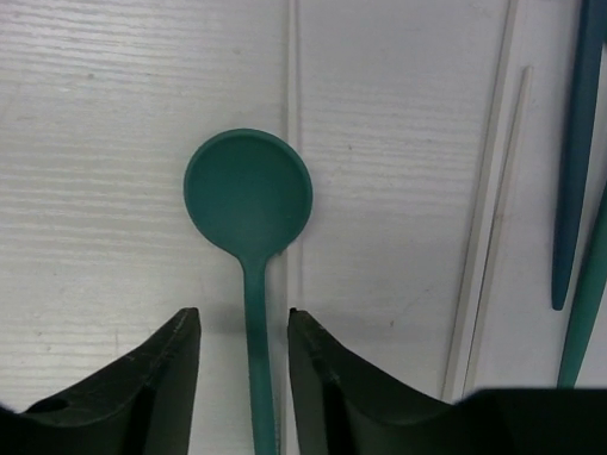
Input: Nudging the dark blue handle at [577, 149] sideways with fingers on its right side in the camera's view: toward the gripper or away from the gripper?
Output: toward the gripper
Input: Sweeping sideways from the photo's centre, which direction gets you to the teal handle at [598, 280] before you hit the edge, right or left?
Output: right
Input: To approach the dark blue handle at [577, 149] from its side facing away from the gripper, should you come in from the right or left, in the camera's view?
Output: right
